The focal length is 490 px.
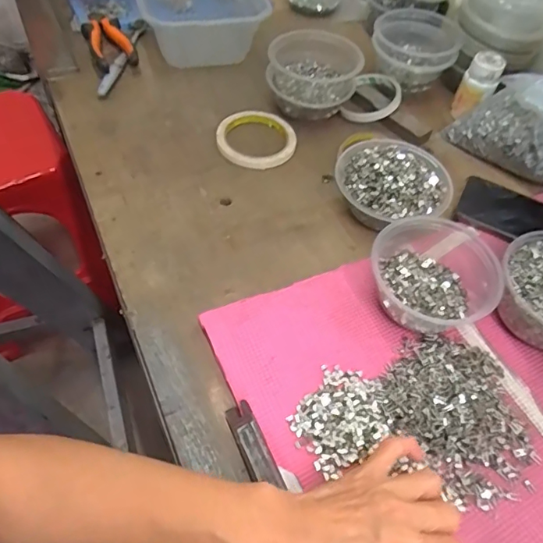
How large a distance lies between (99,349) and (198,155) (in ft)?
1.941

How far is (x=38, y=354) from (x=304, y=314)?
0.911 metres

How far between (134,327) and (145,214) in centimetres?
13.9

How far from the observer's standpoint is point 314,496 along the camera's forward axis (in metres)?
0.322

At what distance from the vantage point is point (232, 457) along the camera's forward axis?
392mm

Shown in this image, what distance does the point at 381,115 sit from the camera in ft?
2.089

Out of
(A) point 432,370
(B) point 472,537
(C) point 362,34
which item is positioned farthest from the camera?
(C) point 362,34

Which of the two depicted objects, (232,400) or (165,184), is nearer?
(232,400)

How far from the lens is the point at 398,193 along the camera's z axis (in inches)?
19.74

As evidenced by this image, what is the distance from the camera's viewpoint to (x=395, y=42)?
0.698 meters

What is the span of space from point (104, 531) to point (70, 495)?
32mm

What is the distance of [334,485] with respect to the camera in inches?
13.04

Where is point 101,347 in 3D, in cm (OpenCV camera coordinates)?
(-35.3, 15.8, 102.5)

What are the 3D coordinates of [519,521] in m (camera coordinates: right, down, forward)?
(0.187, 0.189, 0.371)

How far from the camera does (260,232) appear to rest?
534 millimetres

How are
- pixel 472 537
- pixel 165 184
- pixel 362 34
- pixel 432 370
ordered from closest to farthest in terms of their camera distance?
1. pixel 472 537
2. pixel 432 370
3. pixel 165 184
4. pixel 362 34

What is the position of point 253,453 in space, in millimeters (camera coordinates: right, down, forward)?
(-14, 141, 382)

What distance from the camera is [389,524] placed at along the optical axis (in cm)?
29.7

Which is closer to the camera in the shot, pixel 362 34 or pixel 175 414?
pixel 175 414

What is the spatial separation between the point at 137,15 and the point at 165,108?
22.6 cm

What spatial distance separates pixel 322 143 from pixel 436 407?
0.349 m

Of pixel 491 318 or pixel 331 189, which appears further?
pixel 331 189

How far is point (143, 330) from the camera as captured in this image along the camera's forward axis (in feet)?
1.491
